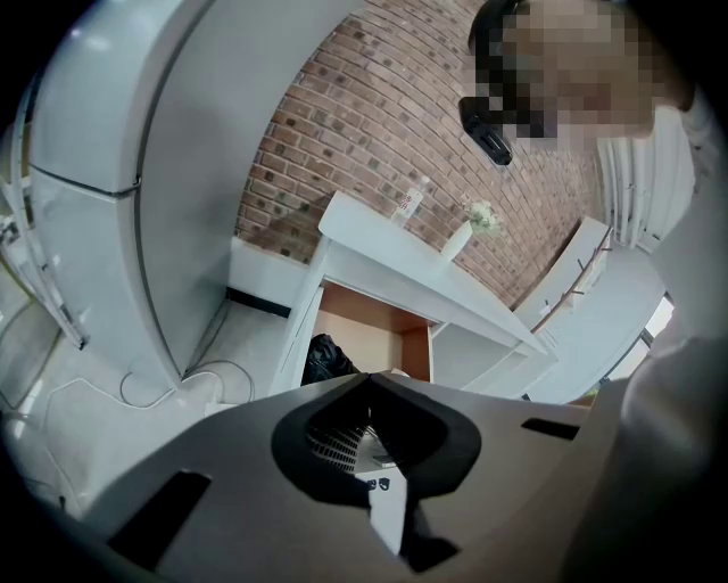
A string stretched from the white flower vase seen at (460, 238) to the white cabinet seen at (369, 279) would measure 24.4 inches.
